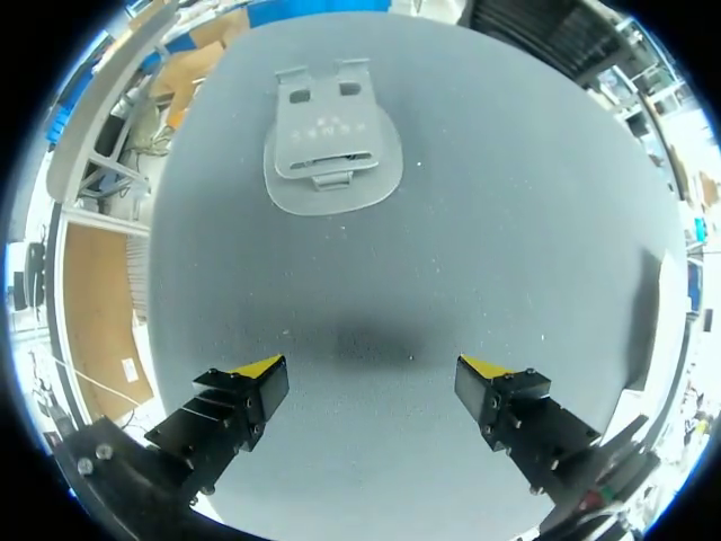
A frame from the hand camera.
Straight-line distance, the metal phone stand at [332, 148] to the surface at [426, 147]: 62 mm.
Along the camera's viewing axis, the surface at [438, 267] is 132 mm out.
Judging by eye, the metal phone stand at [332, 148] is 109 mm from the camera.
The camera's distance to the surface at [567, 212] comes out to 139 mm.
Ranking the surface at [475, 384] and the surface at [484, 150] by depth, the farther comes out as the surface at [484, 150].
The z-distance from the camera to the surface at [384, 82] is 131 mm.
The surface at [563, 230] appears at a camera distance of 138 mm.
